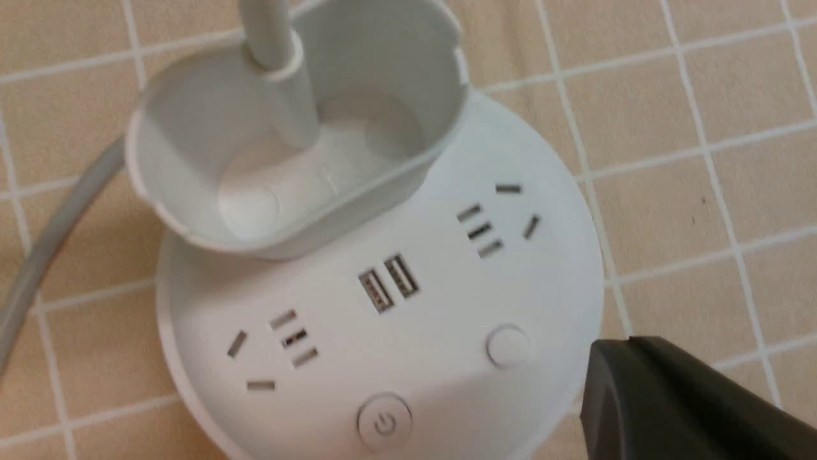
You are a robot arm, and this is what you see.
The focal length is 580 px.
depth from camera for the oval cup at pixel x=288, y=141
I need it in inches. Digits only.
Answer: 6.2
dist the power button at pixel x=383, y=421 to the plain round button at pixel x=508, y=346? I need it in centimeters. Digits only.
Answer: 4.0
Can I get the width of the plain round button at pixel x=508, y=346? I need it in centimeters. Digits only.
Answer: 1.2
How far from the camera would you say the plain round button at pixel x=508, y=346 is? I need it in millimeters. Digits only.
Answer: 160
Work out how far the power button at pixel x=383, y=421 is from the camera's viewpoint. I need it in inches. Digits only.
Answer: 6.1
